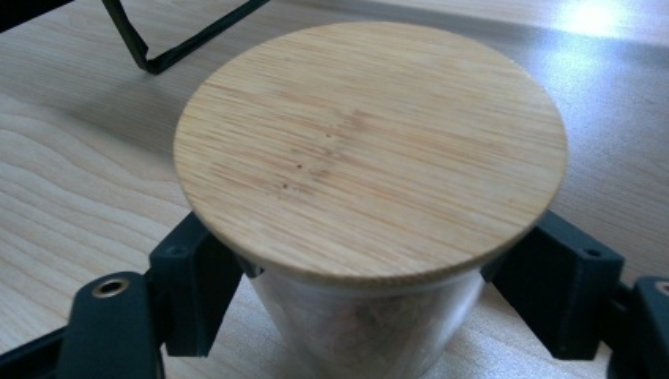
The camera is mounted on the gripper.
In this image, the depth of the point at 366,63 is roughly 8.2 cm.
Out of the round bamboo lid at pixel 371,142 and the point at 240,37, closest to the camera is the round bamboo lid at pixel 371,142.
The depth of the point at 90,152 is 20.9 cm.
From the viewpoint of this photo, the point at 622,78 is 22.3 cm away.
Straight-line distance, the point at 523,261 to the point at 240,37: 28.8 cm.
Along the camera's viewing axis, the point at 366,125 is 6.8 cm out.
